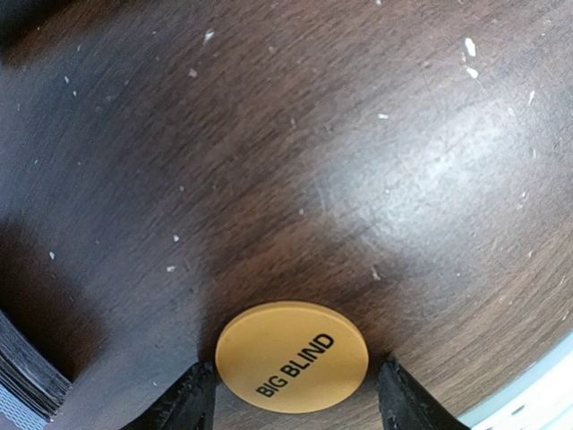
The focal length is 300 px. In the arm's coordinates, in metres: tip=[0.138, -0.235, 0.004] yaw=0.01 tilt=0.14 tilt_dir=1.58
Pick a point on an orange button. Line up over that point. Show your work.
Orange button: at (291, 357)
Going straight down, the gripper lands at: (297, 377)
Error right in the image: about -0.002 m
Error up in the image: about 0.014 m
Image right, in the arm's axes = (cos(yaw), sin(yaw)) = (cos(0.01), sin(0.01)) = (1.000, 0.010)
Image up, in the arm's axes = (-sin(yaw), cos(yaw)) = (-0.010, 1.000)
Move = error right * image right + error up * image up = -0.002 * (1.000, 0.010) + 0.014 * (-0.010, 1.000) = (-0.002, 0.014) m
New position = tip + move = (0.138, -0.235) + (-0.002, 0.014) = (0.136, -0.221) m
Distance to move = sqrt((-0.002)^2 + 0.014^2) = 0.014 m
Lined up to begin with (within 0.02 m)? 0.014 < 0.02, so yes
